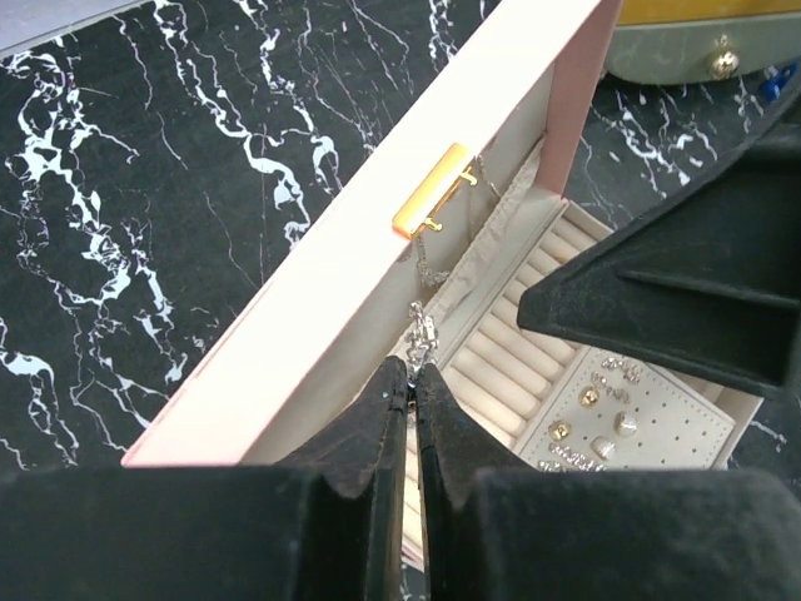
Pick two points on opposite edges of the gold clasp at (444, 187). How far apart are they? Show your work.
True size ≈ 3.2 cm
Edges: (406, 237), (472, 153)
Size in pixels = √((472 − 406)² + (237 − 153)²) = 107 px
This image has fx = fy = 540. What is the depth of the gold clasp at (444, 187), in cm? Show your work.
Distance = focal length × true size ÷ size in pixels = 540 × 3.2 ÷ 107 = 16.1 cm
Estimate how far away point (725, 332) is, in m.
0.148
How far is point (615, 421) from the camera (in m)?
0.320
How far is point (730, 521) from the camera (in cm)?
3.2
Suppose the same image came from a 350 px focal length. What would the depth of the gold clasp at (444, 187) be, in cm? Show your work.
Distance = focal length × true size ÷ size in pixels = 350 × 3.2 ÷ 107 = 10.5 cm
